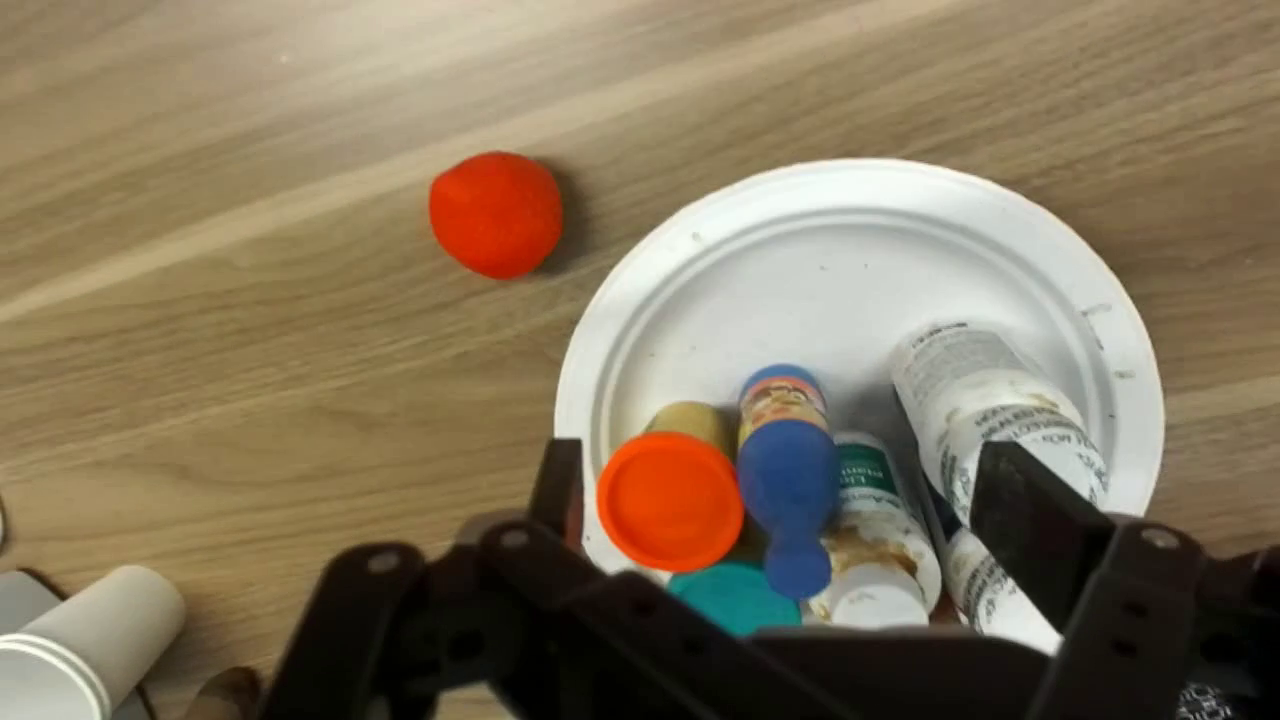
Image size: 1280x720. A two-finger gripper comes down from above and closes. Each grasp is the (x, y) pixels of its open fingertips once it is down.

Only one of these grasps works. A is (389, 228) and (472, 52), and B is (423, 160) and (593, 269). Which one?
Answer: B

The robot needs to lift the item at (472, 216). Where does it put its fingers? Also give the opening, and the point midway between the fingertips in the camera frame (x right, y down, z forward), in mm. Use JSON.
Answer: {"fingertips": [[469, 125], [555, 288]], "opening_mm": 64, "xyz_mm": [-47, -56, 264]}

